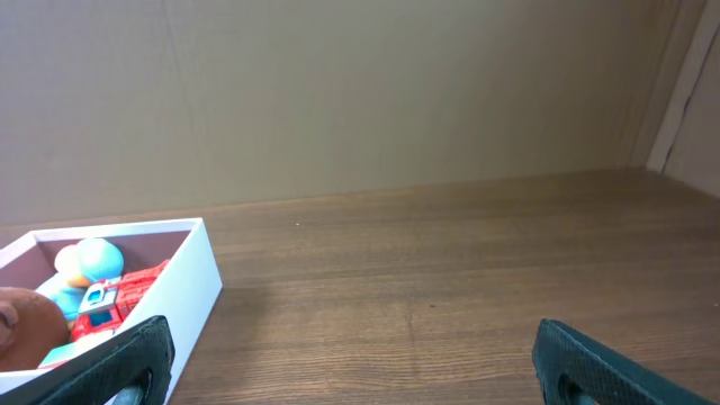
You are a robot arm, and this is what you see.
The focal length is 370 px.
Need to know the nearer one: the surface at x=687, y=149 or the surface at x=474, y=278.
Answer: The surface at x=474, y=278 is closer to the camera.
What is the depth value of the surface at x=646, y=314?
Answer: 33.8 centimeters.
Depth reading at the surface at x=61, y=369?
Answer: Looks like 6.5 centimeters.
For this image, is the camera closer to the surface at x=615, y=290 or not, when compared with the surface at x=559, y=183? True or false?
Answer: true
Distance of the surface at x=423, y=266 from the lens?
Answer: Roughly 43.3 centimeters.
